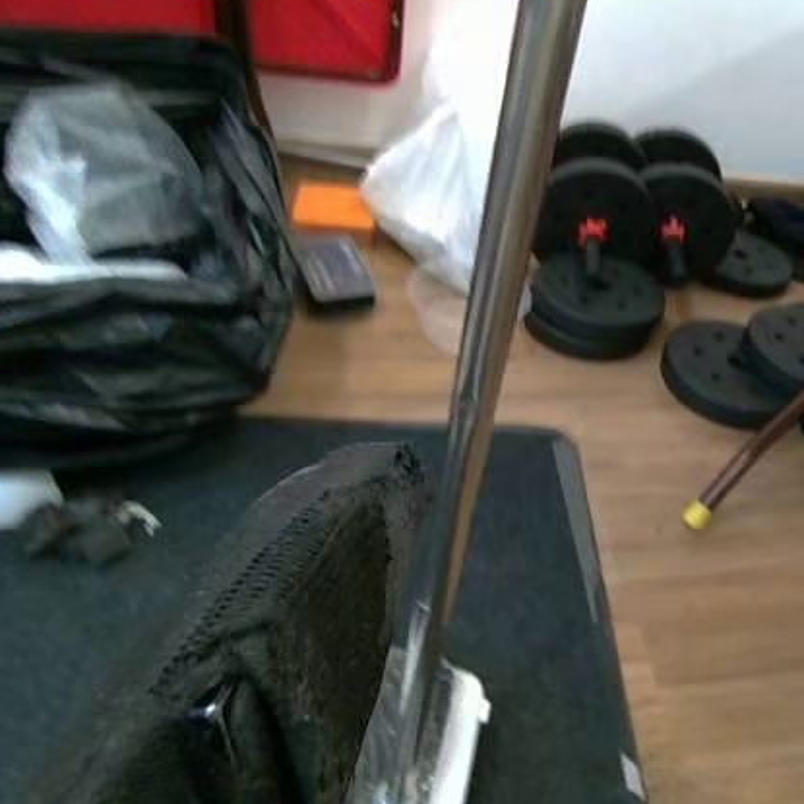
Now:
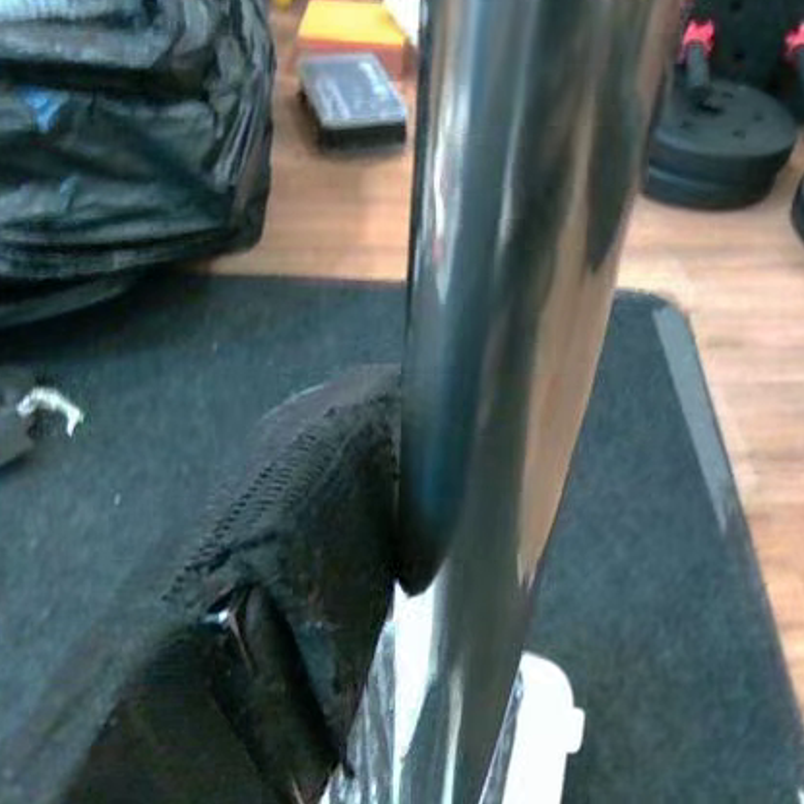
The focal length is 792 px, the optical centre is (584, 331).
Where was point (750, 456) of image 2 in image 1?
[612, 547]
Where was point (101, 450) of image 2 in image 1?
[172, 544]
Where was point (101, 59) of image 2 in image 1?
[201, 300]
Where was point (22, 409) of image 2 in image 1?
[121, 518]
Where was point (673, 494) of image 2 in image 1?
[557, 573]
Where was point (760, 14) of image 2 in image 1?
[639, 215]
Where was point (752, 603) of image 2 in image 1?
[605, 644]
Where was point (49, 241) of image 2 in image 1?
[149, 407]
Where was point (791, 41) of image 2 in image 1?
[665, 230]
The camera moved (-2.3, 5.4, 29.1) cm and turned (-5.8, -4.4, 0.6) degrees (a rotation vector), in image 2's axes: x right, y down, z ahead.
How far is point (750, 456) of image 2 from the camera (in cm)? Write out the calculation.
In image 1: (612, 547)
Lens distortion: small
With the camera's turn undone = (612, 547) rotated by (5.8, 4.4, -0.6) degrees = (674, 463)
Parallax in x = 674 - 750 = -76 px
Pixels from centre = 674 - 584 = 90 px
Depth = (focal length · move right - pixels from centre · move ahead) / parallax = (792 · (-2.3) - 90 · 29.1) / (-76) = (-1821.6 - 2619) / (-76) = -4440.6 / (-76) = 58.4 cm
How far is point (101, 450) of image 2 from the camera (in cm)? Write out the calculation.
In image 1: (172, 544)
Lens distortion: small
With the camera's turn undone = (172, 544) rotated by (5.8, 4.4, -0.6) degrees = (256, 458)
Parallax in x = 256 - 101 = 155 px
Pixels from centre = 256 - 584 = -328 px
Depth = (focal length · move right - pixels from centre · move ahead) / parallax = (792 · (-2.3) - (-328) · 29.1) / 155 = (-1821.6 - (-9544.8)) / 155 = 7723.2 / 155 = 49.8 cm
